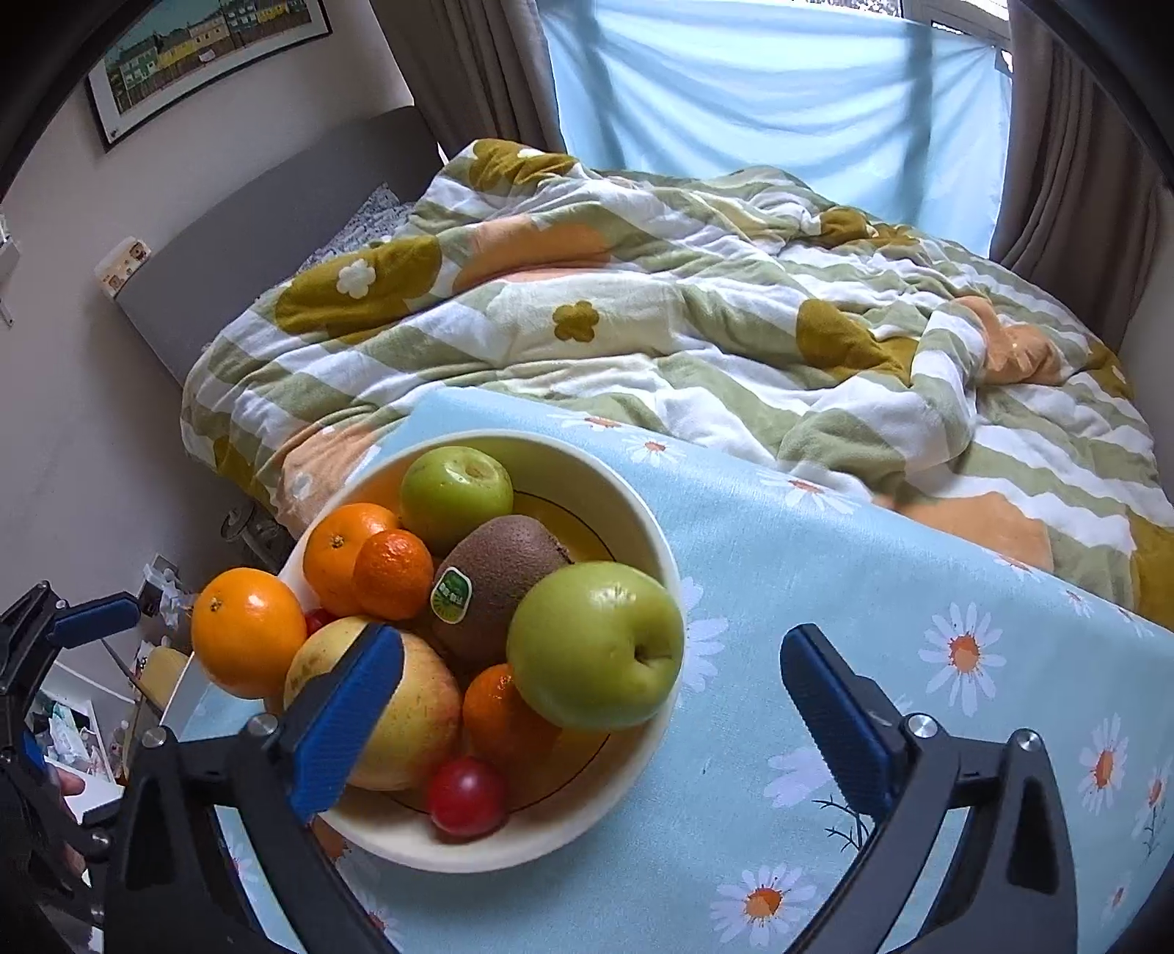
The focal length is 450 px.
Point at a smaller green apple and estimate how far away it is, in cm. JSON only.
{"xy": [457, 490], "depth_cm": 18.3}
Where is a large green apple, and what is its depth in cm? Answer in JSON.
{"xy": [596, 644], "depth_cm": 12.1}
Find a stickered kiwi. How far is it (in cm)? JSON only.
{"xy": [496, 580], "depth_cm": 15.6}
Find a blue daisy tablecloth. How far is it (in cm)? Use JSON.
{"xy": [918, 588], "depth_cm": 17.0}
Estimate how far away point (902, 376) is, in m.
0.412
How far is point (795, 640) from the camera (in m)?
0.101
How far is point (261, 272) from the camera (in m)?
0.795
